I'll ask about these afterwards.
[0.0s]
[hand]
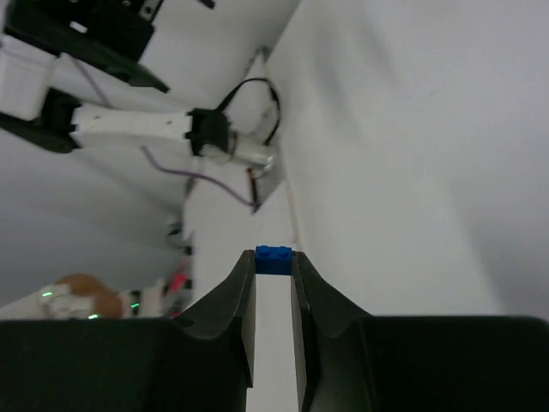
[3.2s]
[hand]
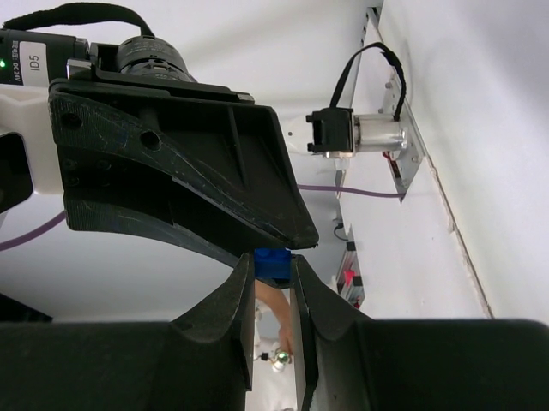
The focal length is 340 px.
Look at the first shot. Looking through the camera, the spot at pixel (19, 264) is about 156 cm away.
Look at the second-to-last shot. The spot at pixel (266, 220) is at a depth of 65 cm.
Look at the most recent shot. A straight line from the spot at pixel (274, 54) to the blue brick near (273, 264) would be 82 cm long.
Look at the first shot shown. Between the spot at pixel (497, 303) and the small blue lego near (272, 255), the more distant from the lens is the spot at pixel (497, 303).
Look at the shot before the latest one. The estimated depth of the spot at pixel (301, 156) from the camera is 59 cm.
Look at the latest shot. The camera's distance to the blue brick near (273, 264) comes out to 14 cm.
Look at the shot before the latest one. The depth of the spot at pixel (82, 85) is 86 cm.
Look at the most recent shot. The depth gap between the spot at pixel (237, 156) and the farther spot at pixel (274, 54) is 69 cm.
